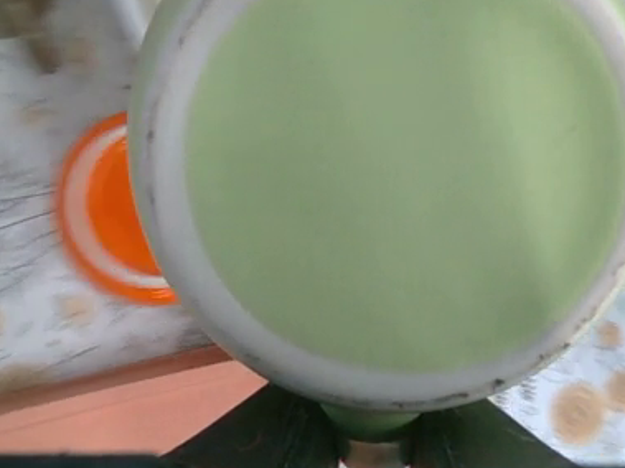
> How far is the spot at pixel <183, 269> from the spot at pixel <408, 25>? (Unit: cm) Tell me briefly.
Around 3.6 cm.
> Given the spot at pixel <300, 221> and the spot at pixel <15, 2>, return the one closer to the camera. Tell me briefly.
The spot at pixel <300, 221>.
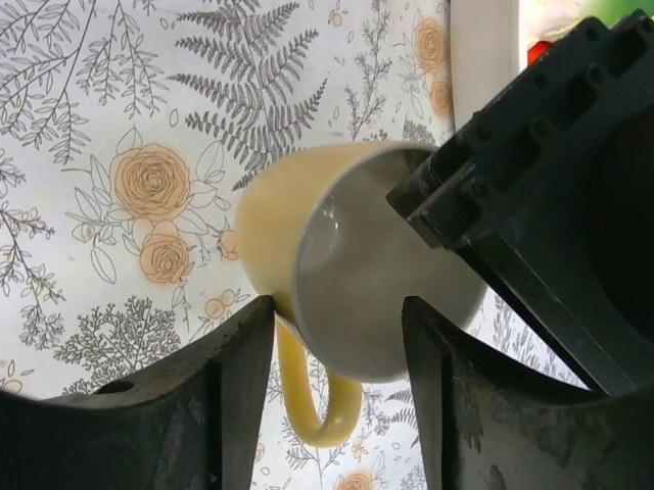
> How far is the spot at pixel <132, 381> from the spot at pixel <246, 440>? (Unit: cm) Tell me briefly.
Around 3.8 cm.
> Given the spot at pixel <246, 440> and the spot at pixel <36, 69>, return the one closer to the camera. Tell me briefly.
The spot at pixel <246, 440>.
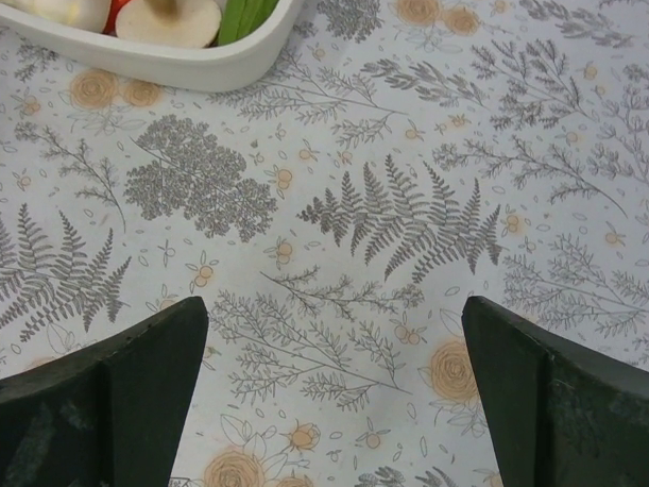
> How far is the spot at pixel <232, 196> from the spot at pixel <601, 368>? (Unit: cm) Tell me briefly.
Around 30.9 cm.
> Given the spot at pixel <404, 19> and the spot at pixel <601, 368>, return the one closer to the camera. Tell me briefly.
The spot at pixel <601, 368>.
